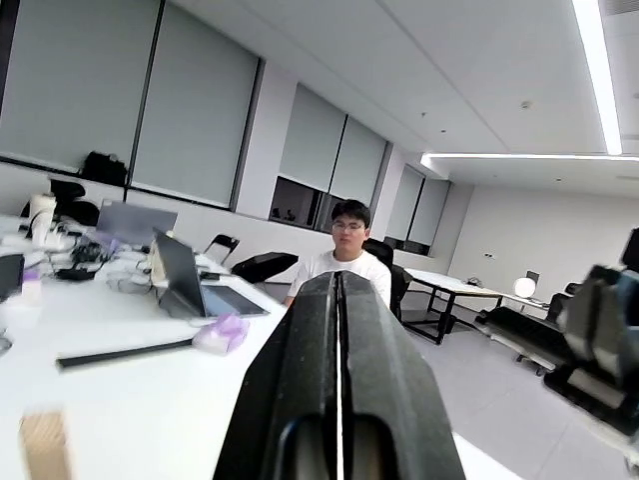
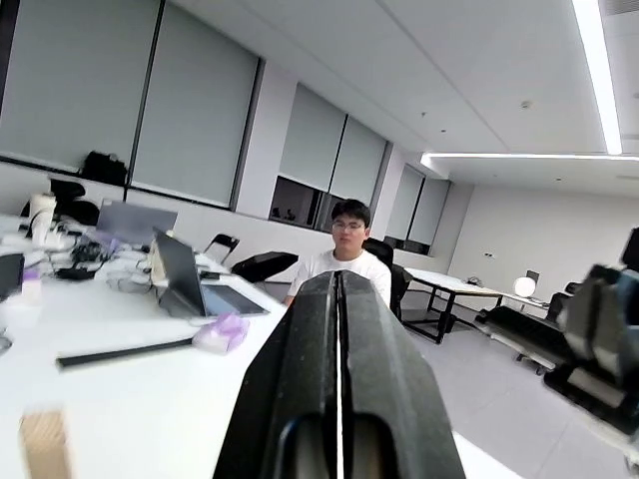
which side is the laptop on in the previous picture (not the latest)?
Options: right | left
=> left
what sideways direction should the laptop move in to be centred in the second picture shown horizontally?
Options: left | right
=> right
